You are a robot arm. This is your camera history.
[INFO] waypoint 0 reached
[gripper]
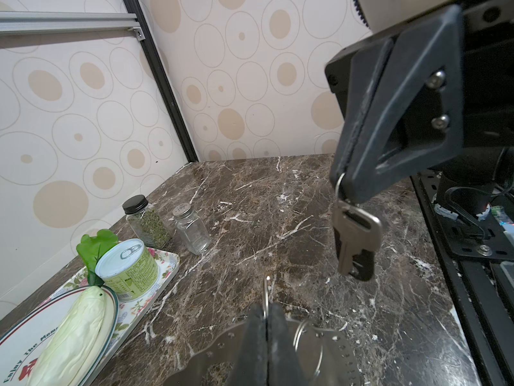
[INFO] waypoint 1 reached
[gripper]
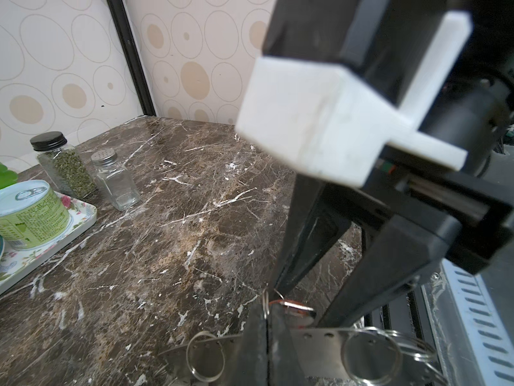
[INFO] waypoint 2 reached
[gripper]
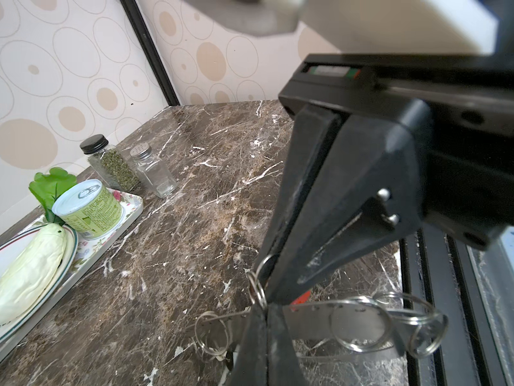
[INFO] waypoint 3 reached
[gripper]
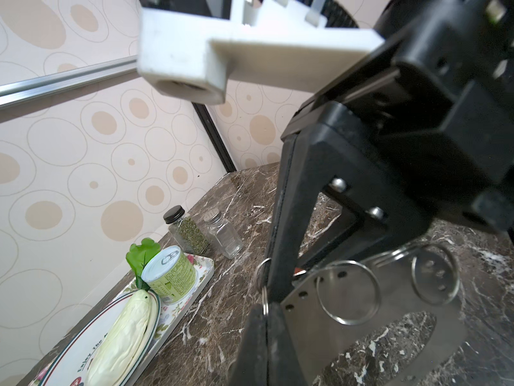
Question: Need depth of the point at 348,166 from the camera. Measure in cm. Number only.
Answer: 8.2

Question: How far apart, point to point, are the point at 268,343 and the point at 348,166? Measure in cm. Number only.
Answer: 6.5

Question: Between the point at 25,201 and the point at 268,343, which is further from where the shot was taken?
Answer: point at 25,201

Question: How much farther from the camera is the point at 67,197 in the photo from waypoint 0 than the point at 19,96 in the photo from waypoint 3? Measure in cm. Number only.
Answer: 8.4

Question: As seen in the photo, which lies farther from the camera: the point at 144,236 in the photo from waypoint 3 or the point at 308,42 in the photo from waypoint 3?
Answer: point at 144,236 in the photo from waypoint 3

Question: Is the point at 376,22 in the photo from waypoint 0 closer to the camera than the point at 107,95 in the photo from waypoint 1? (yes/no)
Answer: Yes

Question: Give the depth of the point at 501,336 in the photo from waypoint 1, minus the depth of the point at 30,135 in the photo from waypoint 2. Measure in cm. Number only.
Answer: -31.1

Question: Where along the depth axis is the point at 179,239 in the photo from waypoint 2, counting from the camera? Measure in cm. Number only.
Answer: 33.3

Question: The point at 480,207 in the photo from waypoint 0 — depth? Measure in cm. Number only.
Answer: 30.2

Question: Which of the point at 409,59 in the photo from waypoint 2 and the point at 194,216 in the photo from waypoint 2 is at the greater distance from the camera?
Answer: point at 194,216 in the photo from waypoint 2

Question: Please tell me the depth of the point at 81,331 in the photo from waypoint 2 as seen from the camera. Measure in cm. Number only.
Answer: 26.6

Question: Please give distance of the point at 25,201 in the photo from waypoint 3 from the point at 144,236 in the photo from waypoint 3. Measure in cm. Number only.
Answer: 25.9

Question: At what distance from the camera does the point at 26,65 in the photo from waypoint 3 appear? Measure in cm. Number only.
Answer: 48.5

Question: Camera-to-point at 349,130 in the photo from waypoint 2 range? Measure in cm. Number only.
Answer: 7.3

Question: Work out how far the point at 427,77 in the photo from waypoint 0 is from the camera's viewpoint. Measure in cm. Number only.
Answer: 9.7

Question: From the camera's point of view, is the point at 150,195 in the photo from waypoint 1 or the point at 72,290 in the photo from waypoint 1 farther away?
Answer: point at 150,195 in the photo from waypoint 1

